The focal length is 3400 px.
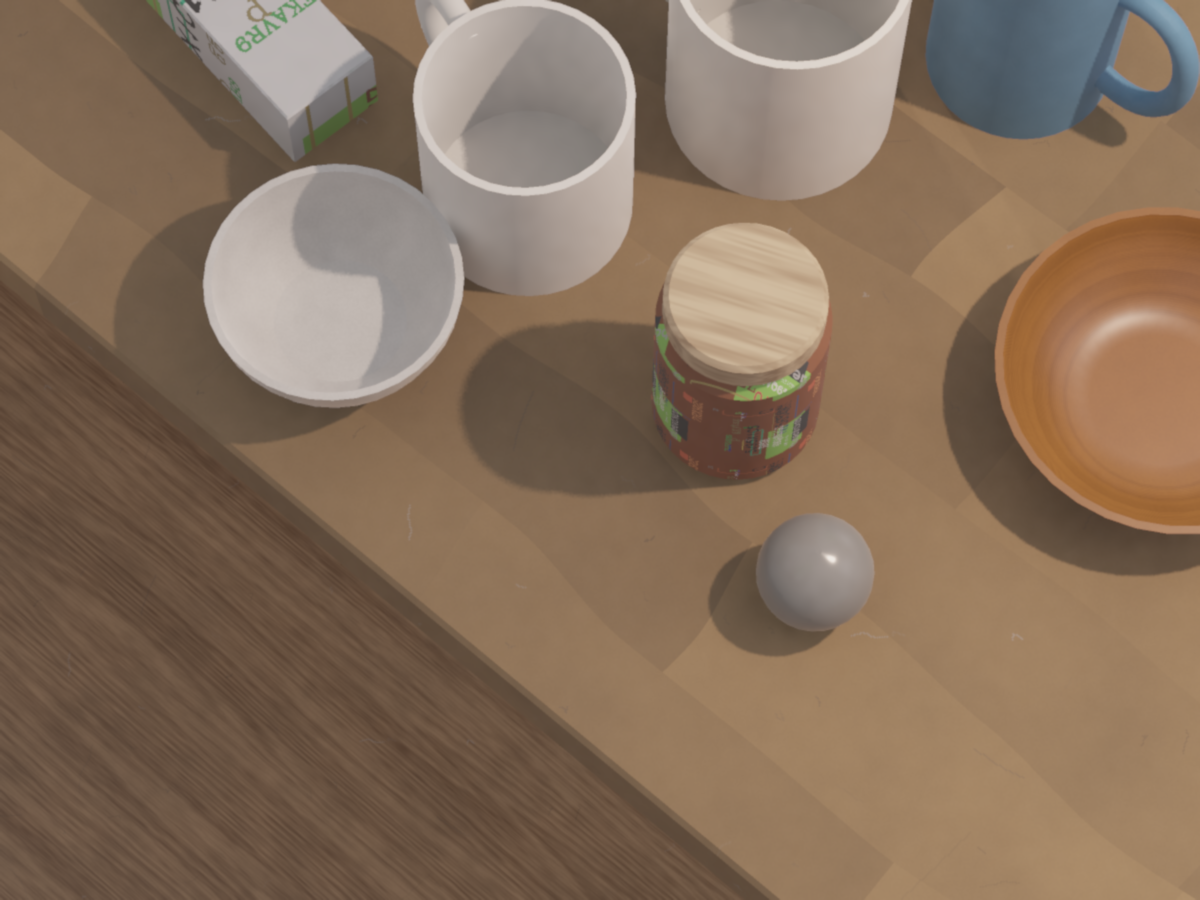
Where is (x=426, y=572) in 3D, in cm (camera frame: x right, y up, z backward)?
(-6.4, -4.5, -125.6)

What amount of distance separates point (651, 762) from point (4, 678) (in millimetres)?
956

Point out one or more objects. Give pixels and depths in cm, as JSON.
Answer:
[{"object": "ball", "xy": [815, 572], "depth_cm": 121.2}, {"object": "mug", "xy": [1048, 62], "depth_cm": 126.7}]

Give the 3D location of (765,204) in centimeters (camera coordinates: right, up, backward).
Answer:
(6.4, 9.5, -131.3)

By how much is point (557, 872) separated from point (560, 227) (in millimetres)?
876

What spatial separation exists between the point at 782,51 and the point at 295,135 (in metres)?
0.194

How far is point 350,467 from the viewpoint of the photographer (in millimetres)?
1272

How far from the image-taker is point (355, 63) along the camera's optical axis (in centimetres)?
129.4

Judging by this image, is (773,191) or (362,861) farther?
(362,861)

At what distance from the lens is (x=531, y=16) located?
1255mm

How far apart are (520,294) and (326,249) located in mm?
76

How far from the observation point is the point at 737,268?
3.908 feet

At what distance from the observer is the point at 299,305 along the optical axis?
129.2cm

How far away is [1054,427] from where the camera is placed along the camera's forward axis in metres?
1.268

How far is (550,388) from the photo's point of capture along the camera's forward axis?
1.284m

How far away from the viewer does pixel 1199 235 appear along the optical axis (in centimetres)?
127.9
